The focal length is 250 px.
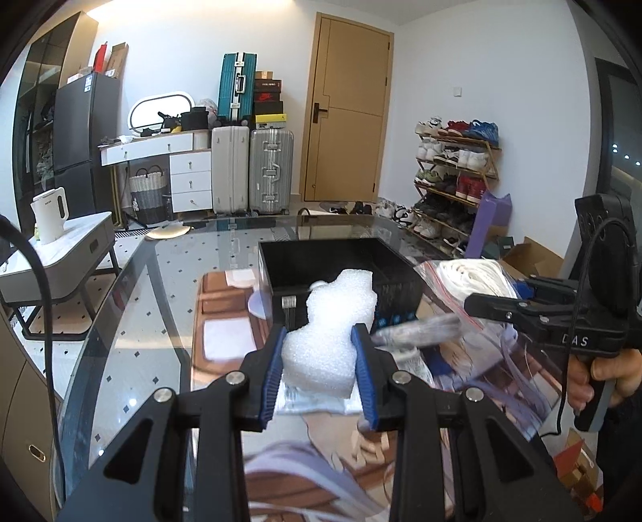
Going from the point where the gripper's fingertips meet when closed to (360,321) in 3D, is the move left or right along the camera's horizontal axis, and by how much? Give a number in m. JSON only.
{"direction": "right", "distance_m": 0.022}

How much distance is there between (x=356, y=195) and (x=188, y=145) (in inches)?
74.05

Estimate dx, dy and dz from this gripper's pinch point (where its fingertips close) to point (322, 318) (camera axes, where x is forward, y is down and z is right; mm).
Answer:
(-2, -8, 2)

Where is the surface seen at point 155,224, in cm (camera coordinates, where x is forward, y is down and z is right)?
(172.6, -35.7, -138.0)

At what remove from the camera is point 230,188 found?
1801 mm

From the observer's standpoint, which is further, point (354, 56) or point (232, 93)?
point (354, 56)

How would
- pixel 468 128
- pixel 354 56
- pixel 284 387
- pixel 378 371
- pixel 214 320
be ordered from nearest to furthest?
pixel 378 371 → pixel 284 387 → pixel 214 320 → pixel 468 128 → pixel 354 56

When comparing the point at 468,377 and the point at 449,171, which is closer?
the point at 468,377

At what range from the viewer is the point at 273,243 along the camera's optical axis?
30.8 centimetres

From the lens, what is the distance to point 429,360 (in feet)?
0.804

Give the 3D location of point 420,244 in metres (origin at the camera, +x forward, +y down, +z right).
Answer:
(0.582, -0.056, 0.252)

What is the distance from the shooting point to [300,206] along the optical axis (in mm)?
2371

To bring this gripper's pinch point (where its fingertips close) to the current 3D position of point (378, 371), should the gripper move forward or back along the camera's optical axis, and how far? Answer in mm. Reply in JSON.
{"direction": "back", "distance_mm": 46}

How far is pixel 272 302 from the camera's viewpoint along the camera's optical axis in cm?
21.1

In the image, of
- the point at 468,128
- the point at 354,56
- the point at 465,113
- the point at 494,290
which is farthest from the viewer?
the point at 354,56

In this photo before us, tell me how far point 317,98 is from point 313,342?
2582mm

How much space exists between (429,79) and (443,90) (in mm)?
243

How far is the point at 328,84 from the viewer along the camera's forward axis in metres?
1.988

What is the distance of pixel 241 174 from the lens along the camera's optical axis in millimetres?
1776

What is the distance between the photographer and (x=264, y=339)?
0.257 meters

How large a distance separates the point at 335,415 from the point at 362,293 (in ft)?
0.386

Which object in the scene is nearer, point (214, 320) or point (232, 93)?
point (214, 320)

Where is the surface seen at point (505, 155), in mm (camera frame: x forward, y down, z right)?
(1209, -771, 1282)

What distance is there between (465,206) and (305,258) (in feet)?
5.626

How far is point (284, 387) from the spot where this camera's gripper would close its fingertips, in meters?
0.107

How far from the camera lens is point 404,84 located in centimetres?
194.9

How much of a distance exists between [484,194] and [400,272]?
4.545 feet
